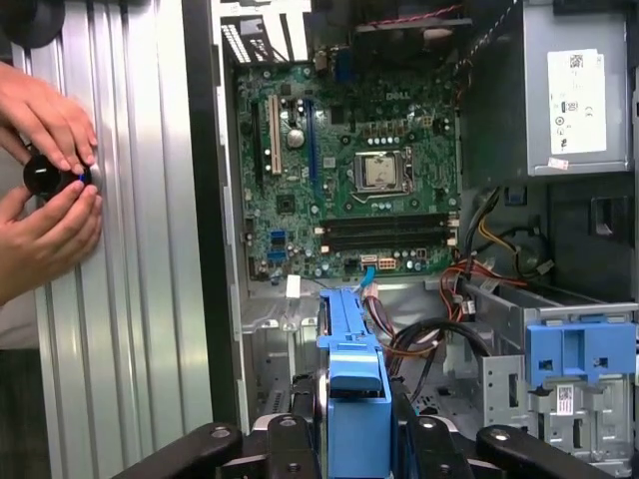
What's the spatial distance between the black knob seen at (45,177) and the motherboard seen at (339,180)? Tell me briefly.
Estimated: 31.8 centimeters.

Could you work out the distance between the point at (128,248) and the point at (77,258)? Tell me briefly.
That's roughly 5.6 centimeters.

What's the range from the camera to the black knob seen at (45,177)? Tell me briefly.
I'd say 41.9 centimeters.

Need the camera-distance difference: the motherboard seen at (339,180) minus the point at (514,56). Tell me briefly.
Roughly 13.3 centimeters.

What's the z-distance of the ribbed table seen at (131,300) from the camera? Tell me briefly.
Depth: 47.9 centimeters.

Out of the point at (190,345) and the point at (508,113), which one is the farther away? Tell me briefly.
the point at (190,345)

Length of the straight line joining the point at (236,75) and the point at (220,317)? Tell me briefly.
28.3 centimeters

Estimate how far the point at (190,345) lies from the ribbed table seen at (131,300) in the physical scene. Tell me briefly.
Best guess: 9.0 centimeters.

